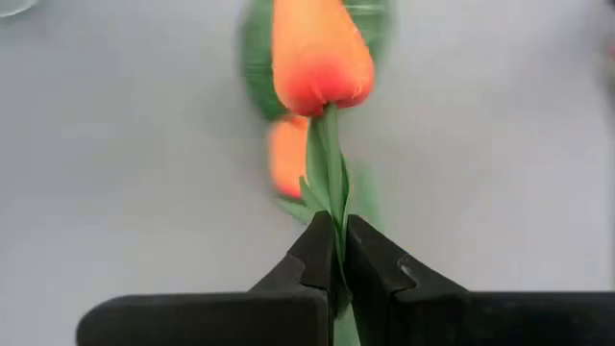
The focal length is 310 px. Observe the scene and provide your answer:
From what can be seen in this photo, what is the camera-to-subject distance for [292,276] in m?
0.06

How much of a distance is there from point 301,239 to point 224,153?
0.11 metres

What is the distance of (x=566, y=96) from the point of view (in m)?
0.29

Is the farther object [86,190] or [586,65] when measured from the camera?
[586,65]

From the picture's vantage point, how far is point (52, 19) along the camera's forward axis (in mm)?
181

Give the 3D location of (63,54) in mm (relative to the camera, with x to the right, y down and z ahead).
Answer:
(-140, -69, 175)

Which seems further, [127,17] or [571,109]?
[571,109]

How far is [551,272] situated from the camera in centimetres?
21.4

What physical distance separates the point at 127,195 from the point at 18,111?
0.07 m

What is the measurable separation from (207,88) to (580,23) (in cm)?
42.2

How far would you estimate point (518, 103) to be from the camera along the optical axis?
10.66 inches

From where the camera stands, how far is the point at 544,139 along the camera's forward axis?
0.861 ft

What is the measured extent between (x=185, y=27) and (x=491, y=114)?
24.3 centimetres

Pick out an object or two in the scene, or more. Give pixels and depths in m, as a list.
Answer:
- bud (322, 52): 0.109 m

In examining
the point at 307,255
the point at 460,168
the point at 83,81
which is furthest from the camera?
the point at 460,168

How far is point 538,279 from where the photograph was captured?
0.21 meters

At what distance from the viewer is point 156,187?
0.16 meters

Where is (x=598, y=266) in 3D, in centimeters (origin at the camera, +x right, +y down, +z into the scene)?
(21.3, 6.7, 22.8)
